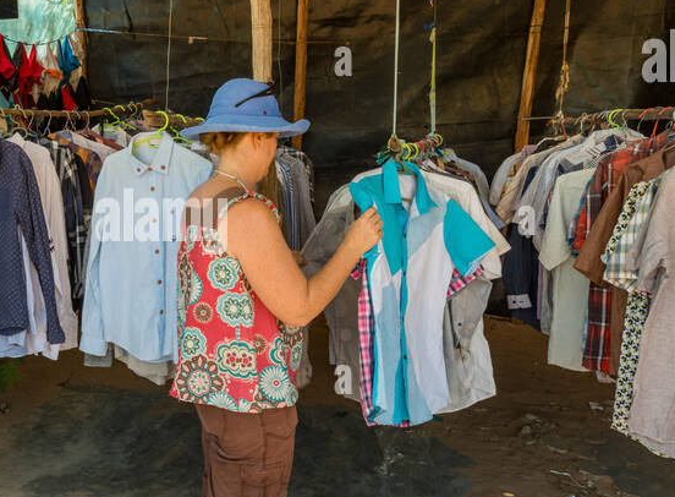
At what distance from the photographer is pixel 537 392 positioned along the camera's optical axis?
265 inches

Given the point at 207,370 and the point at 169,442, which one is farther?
the point at 169,442

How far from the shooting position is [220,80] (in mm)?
8276

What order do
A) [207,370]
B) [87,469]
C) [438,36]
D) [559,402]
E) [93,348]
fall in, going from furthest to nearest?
[438,36], [559,402], [87,469], [93,348], [207,370]

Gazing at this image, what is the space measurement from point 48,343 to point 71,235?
31.0 inches

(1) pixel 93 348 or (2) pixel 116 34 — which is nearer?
(1) pixel 93 348

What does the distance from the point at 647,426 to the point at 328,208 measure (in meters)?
1.58

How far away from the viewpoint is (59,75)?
6913 mm

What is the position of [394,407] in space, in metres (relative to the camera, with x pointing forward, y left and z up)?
(3.42, -0.22, -0.67)

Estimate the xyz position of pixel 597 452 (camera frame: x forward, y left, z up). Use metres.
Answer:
(5.67, -1.65, -1.36)

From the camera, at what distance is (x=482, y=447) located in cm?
565

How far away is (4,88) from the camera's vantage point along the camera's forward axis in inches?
233

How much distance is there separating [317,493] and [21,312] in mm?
2133

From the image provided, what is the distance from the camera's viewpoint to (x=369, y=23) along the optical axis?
26.6ft

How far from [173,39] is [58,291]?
4.74m

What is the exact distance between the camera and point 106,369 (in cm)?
697

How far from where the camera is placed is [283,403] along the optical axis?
9.48 feet

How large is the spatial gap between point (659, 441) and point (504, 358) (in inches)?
161

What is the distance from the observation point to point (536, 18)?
7.87m

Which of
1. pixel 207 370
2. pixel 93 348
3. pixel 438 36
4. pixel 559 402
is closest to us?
pixel 207 370

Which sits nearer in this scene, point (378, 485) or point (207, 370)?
point (207, 370)

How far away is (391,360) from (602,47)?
549 centimetres

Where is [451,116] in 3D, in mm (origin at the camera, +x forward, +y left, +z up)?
(8087, -1028, 1260)
